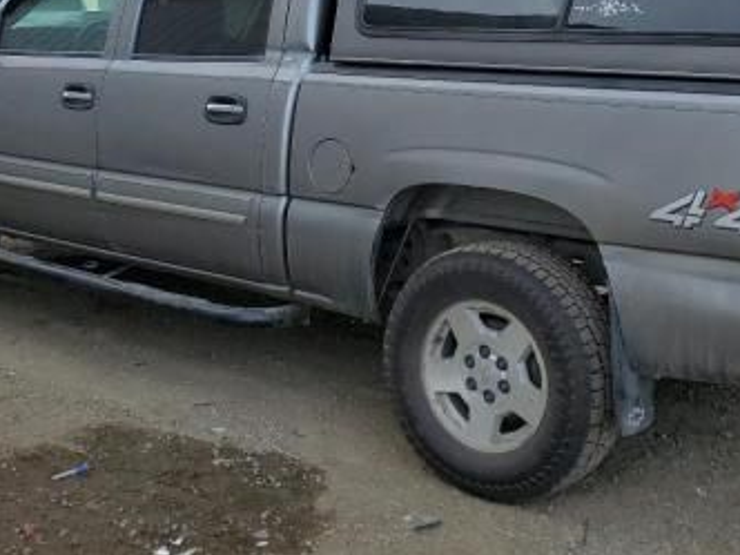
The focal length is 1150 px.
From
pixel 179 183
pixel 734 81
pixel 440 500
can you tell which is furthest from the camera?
pixel 179 183

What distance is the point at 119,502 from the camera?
12.5 ft

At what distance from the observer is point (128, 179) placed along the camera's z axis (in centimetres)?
475

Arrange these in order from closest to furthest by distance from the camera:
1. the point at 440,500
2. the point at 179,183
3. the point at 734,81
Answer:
1. the point at 734,81
2. the point at 440,500
3. the point at 179,183

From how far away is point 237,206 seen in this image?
4331mm

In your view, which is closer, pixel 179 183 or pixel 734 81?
pixel 734 81

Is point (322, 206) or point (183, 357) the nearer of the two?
point (322, 206)

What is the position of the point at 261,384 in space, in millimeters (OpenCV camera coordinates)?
(-452, 445, 4898)

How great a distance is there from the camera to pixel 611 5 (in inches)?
138

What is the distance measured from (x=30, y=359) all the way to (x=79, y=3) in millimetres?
1608

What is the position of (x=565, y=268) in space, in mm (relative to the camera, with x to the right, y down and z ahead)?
(608, -29, 3571)

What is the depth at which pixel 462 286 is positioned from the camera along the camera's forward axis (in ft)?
12.2

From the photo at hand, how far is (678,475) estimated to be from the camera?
4010 millimetres

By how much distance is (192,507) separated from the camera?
12.4 ft

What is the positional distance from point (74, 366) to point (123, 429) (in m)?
0.82

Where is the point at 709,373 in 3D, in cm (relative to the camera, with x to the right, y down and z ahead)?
(98, 27, 330)

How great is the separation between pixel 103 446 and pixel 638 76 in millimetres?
2310

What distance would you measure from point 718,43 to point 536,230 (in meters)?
0.83

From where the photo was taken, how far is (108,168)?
4.85 meters

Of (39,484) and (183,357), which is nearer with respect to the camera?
(39,484)

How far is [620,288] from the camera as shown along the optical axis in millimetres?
3384

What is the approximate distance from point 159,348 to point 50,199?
84cm

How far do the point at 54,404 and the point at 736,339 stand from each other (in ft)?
8.99
